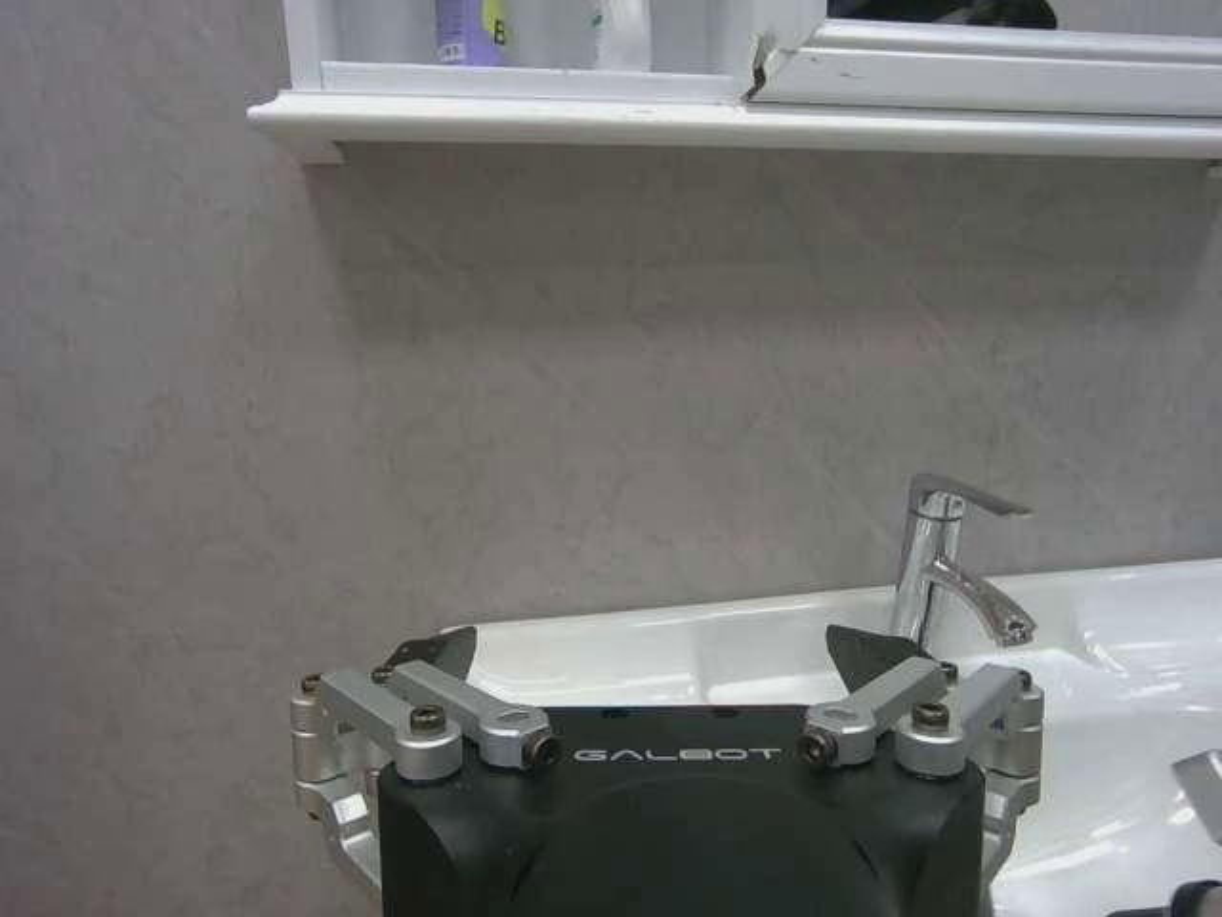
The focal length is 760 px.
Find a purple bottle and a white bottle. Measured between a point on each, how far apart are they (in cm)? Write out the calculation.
Purple bottle: pixel (482, 42), depth ≈ 46.7 cm
White bottle: pixel (625, 48), depth ≈ 48.4 cm
Offset across the image ≈ 9.0 cm
Depth offset = 48.4 - 46.7 = 1.7 cm
Straight-line distance = √(offset across the image² + depth offset²) = √(9.0² + 1.7²) = 9.2 cm
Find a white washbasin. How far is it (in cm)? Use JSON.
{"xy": [1121, 658], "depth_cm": 68.6}
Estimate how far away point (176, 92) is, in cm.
50.7
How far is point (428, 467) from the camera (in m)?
0.599
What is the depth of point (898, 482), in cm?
67.8
